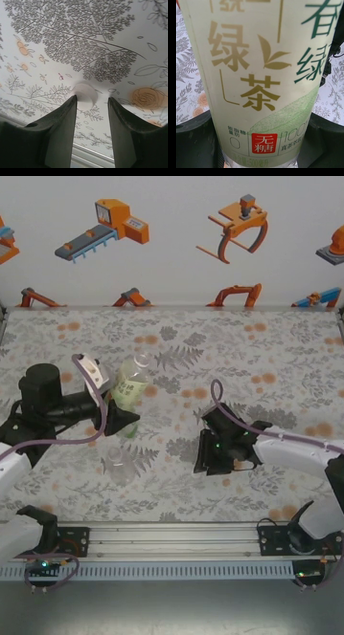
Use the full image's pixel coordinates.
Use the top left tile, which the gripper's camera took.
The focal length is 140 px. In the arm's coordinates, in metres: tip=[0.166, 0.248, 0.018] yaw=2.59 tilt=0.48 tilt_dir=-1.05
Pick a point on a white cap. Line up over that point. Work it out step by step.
White cap: pixel (85, 93)
Where the gripper would land: (92, 98)
Gap right in the picture ≈ -0.008 m
Gap up in the picture ≈ 0.005 m
Picture right, in the arm's axes = (cos(yaw), sin(yaw)) = (cos(2.59), sin(2.59)) = (-0.852, 0.524)
Picture up, in the arm's axes = (-sin(yaw), cos(yaw)) = (-0.524, -0.852)
Move = gap right × picture right + gap up × picture up = -0.008 × (-0.852, 0.524) + 0.005 × (-0.524, -0.852) = (0.004, -0.008) m
Target = tip + move = (0.166, 0.248) + (0.004, -0.008) = (0.170, 0.240) m
Length of the move = √(0.004² + (-0.008)²) = 0.009 m
Lined up before moving (within 0.02 m)? 0.009 < 0.02, so yes
